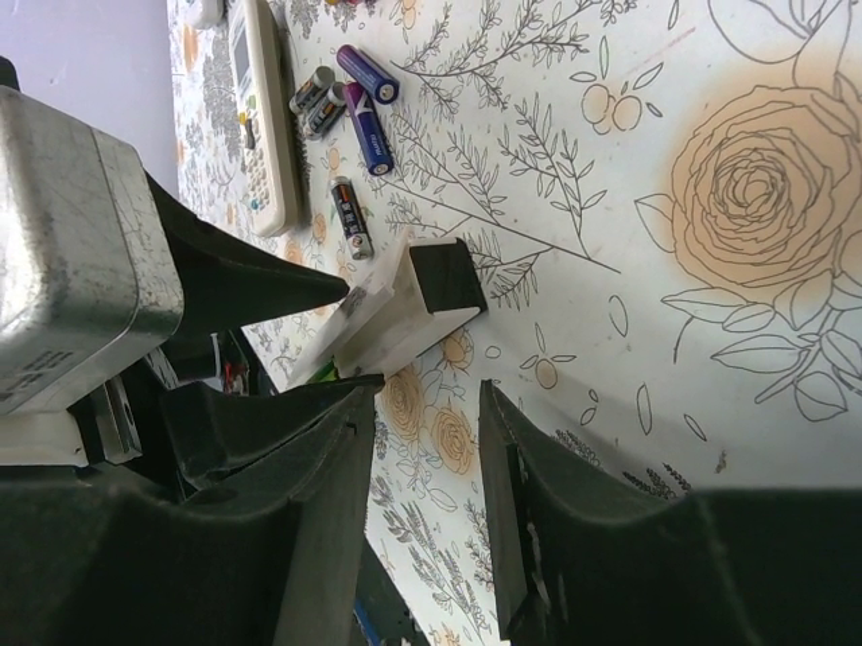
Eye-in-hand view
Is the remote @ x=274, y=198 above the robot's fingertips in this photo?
Yes.
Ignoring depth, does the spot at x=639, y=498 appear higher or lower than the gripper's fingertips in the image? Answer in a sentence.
The spot at x=639, y=498 is lower in the image.
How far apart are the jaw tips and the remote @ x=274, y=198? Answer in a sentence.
Measured from the fingertips, the remote @ x=274, y=198 is 0.195 m away.
